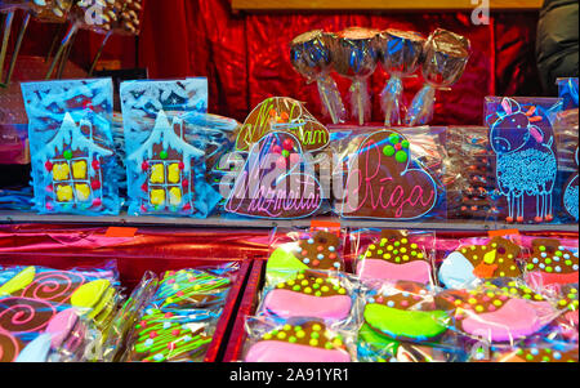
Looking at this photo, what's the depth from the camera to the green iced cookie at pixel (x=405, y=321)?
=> That's 26.7 in.
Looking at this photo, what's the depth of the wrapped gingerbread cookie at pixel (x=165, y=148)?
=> That's 34.3 in.
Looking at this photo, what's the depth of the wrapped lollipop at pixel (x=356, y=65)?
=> That's 36.5 in.
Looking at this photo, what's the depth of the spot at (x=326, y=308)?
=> That's 27.9 in.
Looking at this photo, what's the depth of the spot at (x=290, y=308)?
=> That's 28.0 in.
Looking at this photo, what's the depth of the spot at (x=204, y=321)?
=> That's 28.7 in.
